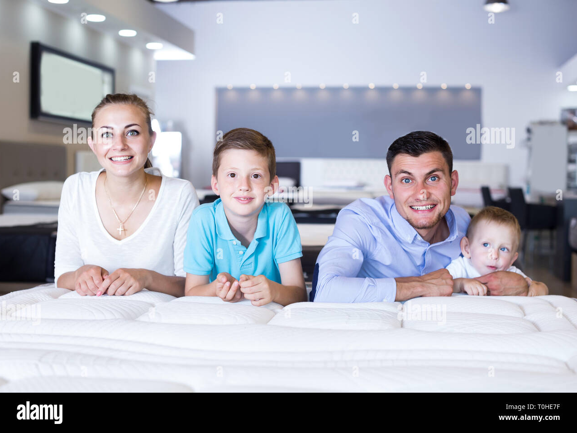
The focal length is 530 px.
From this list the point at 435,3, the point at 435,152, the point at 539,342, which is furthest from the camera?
the point at 435,3

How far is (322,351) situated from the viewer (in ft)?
2.88

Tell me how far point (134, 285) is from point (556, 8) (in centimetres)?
804

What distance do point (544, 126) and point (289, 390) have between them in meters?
7.51

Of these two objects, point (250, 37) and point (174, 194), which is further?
point (250, 37)

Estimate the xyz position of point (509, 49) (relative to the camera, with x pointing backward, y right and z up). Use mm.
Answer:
(-7529, 3112, 2350)

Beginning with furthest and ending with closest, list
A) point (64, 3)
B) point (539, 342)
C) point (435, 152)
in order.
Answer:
1. point (64, 3)
2. point (435, 152)
3. point (539, 342)

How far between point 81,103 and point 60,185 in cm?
134

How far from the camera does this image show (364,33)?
7719 mm

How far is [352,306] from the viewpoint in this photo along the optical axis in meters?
1.17

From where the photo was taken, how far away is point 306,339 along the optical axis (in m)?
0.91

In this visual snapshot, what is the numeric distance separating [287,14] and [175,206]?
22.5ft

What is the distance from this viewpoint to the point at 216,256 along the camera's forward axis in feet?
5.00

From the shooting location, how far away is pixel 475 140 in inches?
304

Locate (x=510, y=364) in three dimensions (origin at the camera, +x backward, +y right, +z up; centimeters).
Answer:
(-83, 35, -23)

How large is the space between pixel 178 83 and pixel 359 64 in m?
2.75

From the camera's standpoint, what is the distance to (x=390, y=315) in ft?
3.61

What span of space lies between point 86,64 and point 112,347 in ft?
19.0

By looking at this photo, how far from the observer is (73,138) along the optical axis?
6058mm

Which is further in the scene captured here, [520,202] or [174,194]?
[520,202]

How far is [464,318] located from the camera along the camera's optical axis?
40.6 inches

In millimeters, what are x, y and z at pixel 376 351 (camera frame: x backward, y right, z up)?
(-878, 144, -222)
